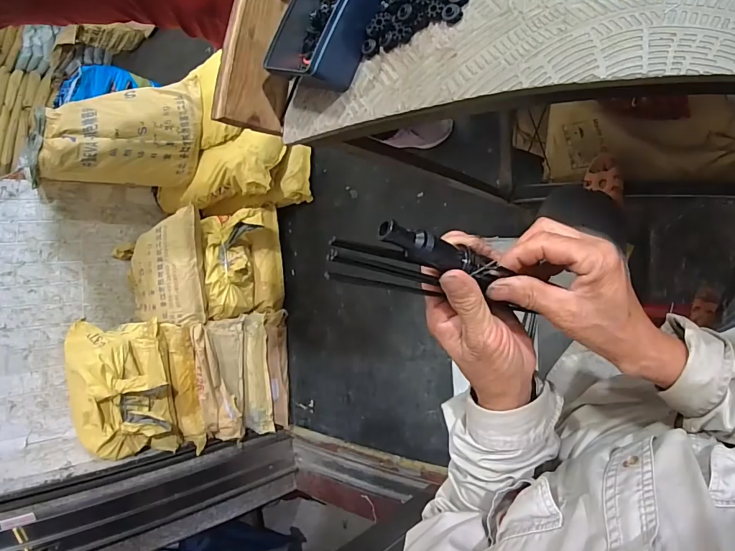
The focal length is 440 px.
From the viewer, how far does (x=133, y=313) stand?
62.59 inches

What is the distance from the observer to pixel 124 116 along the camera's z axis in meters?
1.286

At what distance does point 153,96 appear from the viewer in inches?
54.00

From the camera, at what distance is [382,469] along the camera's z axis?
54.01 inches

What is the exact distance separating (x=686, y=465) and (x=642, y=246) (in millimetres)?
836

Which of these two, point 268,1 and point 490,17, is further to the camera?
point 268,1

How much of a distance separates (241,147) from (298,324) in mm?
653

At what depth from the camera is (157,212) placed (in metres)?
1.656

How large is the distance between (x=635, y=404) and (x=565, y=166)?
669 millimetres

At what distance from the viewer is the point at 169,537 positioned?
1.156 m

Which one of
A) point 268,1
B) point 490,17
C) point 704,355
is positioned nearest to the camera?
point 704,355

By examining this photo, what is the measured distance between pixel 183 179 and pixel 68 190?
473 millimetres

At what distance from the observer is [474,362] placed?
0.283 m

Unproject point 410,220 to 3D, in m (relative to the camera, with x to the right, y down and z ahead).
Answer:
(0.124, -0.162, 1.302)

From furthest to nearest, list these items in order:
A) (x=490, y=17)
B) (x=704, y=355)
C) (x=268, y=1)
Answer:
(x=268, y=1)
(x=490, y=17)
(x=704, y=355)

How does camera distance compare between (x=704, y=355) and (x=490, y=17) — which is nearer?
(x=704, y=355)

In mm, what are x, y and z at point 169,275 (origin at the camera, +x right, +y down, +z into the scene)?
(-673, -8, 1380)

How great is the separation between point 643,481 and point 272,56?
0.538 m

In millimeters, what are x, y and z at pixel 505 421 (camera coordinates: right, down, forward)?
(99, 108, 301)

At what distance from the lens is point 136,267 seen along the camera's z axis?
4.973 ft

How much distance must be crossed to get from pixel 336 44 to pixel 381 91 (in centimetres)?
7.4

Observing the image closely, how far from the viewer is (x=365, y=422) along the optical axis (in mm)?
1396
